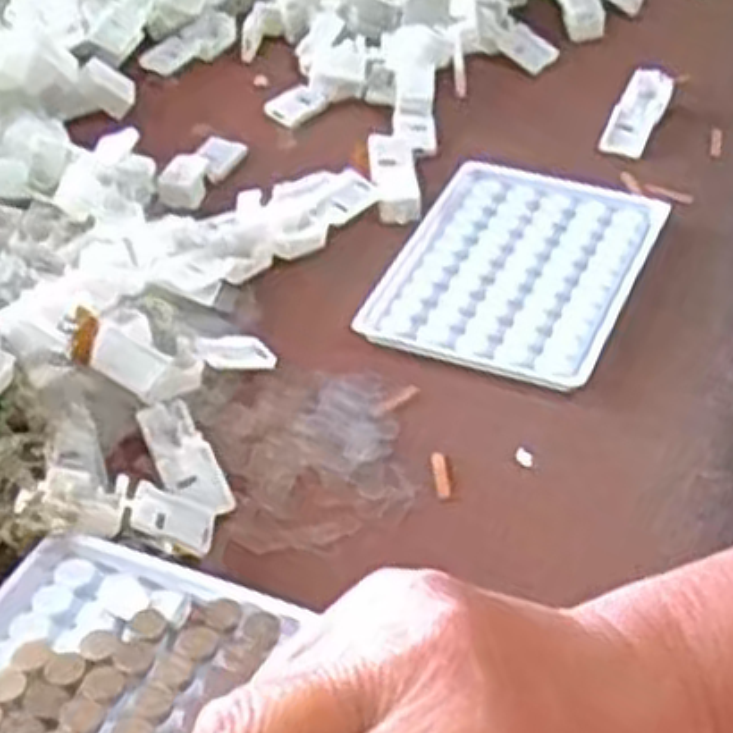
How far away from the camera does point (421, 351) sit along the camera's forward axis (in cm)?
50.1

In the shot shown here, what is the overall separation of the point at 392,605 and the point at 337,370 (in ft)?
0.784

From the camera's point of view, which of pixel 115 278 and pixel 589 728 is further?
pixel 115 278

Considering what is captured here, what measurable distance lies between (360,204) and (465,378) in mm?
113

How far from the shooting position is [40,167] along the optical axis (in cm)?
58.2

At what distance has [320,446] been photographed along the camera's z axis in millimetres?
460

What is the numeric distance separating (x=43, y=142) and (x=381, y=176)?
15.0cm

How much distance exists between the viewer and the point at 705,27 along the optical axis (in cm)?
69.5

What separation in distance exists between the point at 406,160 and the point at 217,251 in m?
0.112

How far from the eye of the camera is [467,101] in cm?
64.8

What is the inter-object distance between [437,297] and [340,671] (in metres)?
0.292

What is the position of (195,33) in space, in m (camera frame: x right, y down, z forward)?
(-0.089, -0.172, 0.699)

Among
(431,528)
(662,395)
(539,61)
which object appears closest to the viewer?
(431,528)

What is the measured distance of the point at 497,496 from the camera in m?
0.444

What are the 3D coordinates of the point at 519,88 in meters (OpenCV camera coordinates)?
(0.077, -0.137, 0.663)

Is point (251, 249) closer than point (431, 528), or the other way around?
point (431, 528)

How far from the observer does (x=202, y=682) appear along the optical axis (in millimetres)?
347

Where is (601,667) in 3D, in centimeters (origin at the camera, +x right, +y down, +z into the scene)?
(5.2, 6.6, 27.4)

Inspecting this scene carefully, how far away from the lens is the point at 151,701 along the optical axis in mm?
341

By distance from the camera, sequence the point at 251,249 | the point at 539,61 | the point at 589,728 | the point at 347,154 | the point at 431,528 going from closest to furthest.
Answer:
the point at 589,728 → the point at 431,528 → the point at 251,249 → the point at 347,154 → the point at 539,61

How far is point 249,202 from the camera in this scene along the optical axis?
1.859 feet

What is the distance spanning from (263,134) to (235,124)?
1.7 centimetres

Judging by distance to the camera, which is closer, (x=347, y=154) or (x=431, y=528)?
(x=431, y=528)
